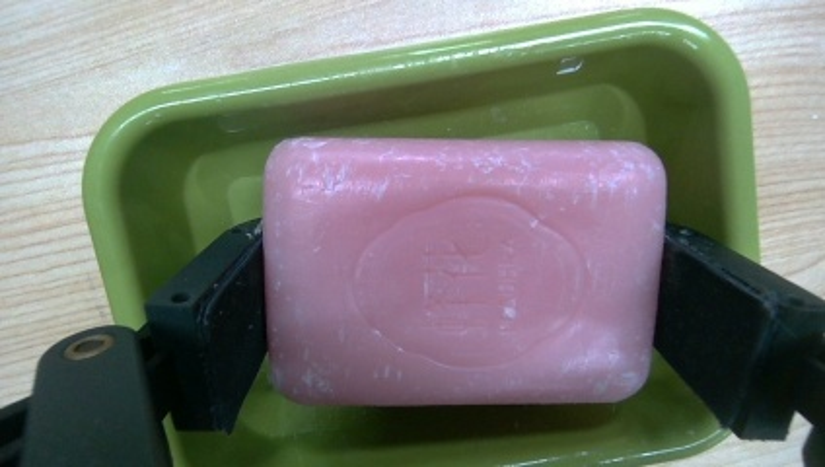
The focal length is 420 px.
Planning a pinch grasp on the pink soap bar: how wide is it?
1.8 in
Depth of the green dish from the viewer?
3.5 in
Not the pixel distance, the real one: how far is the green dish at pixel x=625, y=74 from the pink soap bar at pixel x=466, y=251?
2.2 in
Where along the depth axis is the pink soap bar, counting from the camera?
2.7 in
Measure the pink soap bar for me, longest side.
2.6 in
